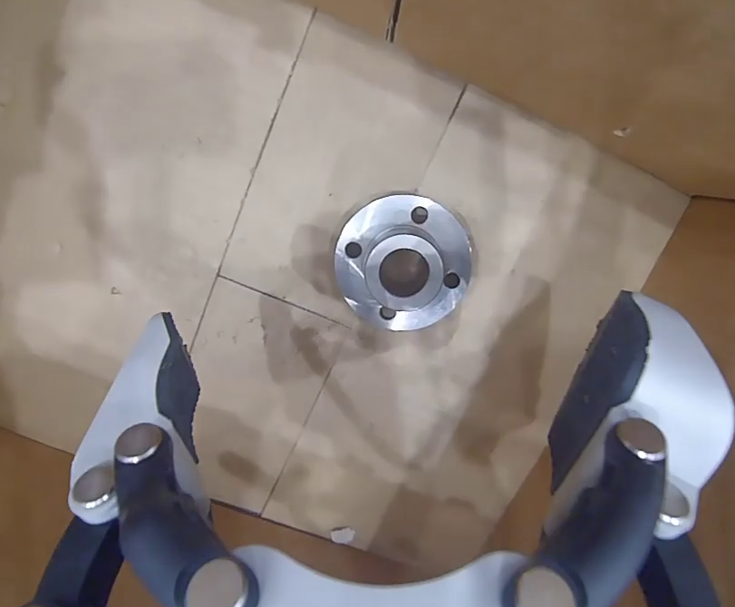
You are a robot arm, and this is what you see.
Not the pixel distance, the real one: how far is the round metal flange @ (402,264) from the spot at pixel (323,510)? Give it in meters. Roughly is fine. Leave out the unit. -> 0.13
From where this photo was taken, how far away is the round metal flange @ (402,264)? Give it in meters. Roughly is fine. Leave out the unit. -> 0.17
depth from camera for the spot at pixel (323,510)
Give it in meters. Roughly is fine. Leave out the unit. -> 0.21
Give me the direct distance from the spot at pixel (314,263) to the spot at pixel (466,479). Give it in meters. Roughly is fine. Leave out the unit. -> 0.12
Camera distance of the spot at pixel (122,137)? Give it in meters. Roughly is fine. Leave out the unit. -> 0.16
